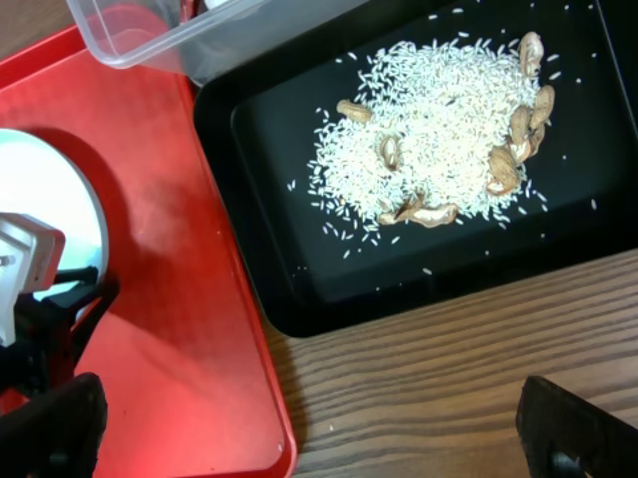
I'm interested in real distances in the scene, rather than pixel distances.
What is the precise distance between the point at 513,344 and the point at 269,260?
0.184 metres

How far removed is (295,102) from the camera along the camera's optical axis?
1.013ft

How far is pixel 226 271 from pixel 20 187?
0.672 ft

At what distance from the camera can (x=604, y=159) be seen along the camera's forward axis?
0.882 ft

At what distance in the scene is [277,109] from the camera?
0.313 meters

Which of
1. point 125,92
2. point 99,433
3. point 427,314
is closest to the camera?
point 99,433

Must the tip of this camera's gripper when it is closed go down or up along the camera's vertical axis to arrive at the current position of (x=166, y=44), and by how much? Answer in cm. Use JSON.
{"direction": "up", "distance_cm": 13.6}

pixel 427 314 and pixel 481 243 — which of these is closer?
pixel 481 243

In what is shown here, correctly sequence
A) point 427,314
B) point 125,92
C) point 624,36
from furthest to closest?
point 125,92, point 427,314, point 624,36

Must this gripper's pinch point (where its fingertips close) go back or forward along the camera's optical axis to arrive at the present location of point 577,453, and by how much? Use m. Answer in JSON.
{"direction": "back", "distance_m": 0.019}

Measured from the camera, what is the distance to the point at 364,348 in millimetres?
332

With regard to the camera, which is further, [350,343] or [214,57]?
[350,343]

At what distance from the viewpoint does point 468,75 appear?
0.908ft

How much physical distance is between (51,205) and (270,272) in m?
0.212

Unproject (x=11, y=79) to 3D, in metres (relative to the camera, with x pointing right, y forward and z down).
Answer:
(-0.263, 0.359, -0.137)

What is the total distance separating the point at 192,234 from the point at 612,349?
31.4 cm

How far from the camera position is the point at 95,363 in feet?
1.293

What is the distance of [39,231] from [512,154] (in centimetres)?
29.6

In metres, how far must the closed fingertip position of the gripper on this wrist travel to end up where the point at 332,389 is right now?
0.264

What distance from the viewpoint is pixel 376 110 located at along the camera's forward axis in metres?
0.296

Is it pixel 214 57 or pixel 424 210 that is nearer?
pixel 214 57

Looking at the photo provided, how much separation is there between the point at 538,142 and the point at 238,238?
206 mm

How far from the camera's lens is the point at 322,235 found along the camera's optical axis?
0.321 metres

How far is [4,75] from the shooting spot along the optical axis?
355mm

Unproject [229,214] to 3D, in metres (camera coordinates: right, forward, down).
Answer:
(-0.063, 0.301, -0.017)

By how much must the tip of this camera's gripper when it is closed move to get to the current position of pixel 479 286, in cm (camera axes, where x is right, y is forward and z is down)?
(10.4, 18.2, -0.5)

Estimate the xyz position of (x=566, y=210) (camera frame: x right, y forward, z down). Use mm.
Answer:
(159, 279, -18)
